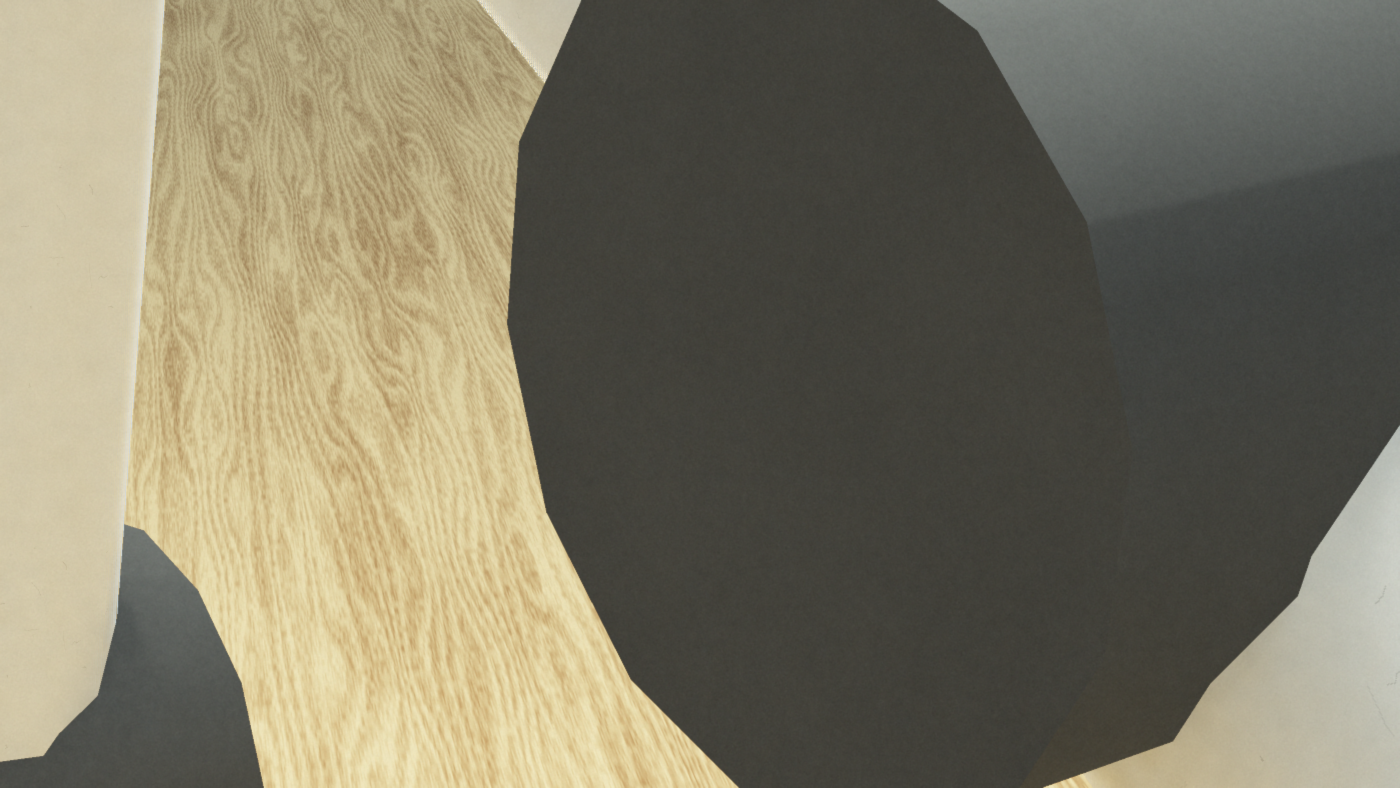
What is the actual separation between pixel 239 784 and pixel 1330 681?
39.4 centimetres

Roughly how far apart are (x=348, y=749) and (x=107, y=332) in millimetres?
547

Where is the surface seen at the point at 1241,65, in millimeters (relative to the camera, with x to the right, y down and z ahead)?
(50, -30, 349)

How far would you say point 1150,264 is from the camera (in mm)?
333

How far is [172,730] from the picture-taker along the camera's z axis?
707 mm

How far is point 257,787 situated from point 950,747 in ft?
1.244

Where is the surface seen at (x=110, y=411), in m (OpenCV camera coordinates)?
(-0.104, 0.003, 0.672)

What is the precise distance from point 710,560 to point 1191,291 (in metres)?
0.066

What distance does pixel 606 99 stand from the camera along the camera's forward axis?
1.241ft

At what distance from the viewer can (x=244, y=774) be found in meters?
0.716

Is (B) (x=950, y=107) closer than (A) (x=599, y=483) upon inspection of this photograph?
Yes

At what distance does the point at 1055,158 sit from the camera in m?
0.331

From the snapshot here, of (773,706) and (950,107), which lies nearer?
(950,107)

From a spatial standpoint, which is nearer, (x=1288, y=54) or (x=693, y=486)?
(x=1288, y=54)

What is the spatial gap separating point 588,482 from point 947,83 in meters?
0.074

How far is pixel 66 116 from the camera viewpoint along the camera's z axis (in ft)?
2.073

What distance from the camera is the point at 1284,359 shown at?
0.342m

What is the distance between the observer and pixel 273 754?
3.920 ft

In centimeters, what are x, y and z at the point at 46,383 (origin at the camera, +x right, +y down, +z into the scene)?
(-11.3, -0.2, 65.4)

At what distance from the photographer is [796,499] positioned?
0.367m
